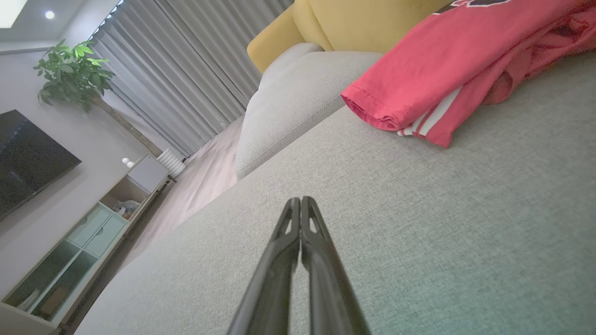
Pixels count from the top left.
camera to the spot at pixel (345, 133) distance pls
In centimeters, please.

Approx. 30.5 centimeters

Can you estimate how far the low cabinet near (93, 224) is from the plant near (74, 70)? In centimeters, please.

Approx. 187.9 centimeters

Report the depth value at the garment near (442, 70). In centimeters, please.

Approx. 19.4 centimeters

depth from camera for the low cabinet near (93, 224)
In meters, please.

Approx. 1.878 meters

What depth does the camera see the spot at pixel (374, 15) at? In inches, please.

Approx. 23.2 inches

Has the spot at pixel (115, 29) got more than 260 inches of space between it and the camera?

No

